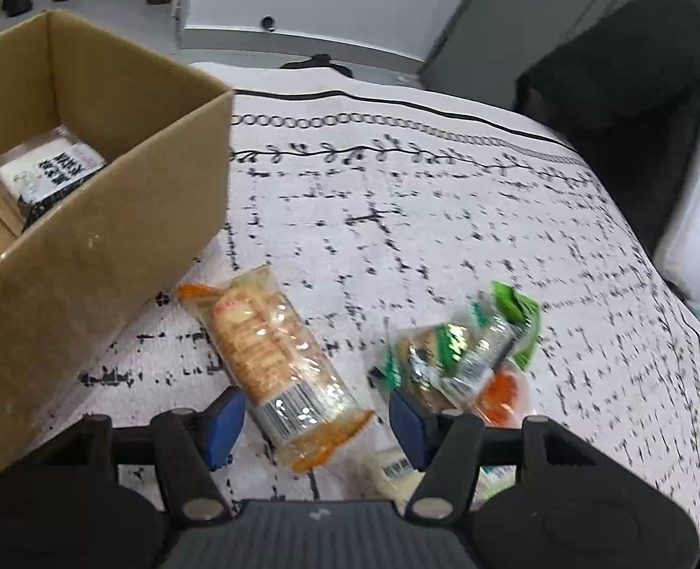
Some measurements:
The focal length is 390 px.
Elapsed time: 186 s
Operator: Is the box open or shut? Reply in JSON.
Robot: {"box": "open"}
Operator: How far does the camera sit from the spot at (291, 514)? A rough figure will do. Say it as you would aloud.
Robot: Six centimetres.
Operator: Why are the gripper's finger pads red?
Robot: The gripper's finger pads are blue, not red.
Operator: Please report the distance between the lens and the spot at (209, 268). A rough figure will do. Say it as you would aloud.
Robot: Twenty centimetres.
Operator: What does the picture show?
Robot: A gripper with blue-padded fingers is above several packaged items on a black-and-white patterned cloth, next to a cardboard box with a packet inside.
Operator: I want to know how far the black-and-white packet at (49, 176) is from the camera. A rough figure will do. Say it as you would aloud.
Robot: Fifteen centimetres.
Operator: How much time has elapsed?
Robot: 186 seconds have elapsed.
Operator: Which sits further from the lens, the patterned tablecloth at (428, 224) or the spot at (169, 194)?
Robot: The patterned tablecloth at (428, 224).
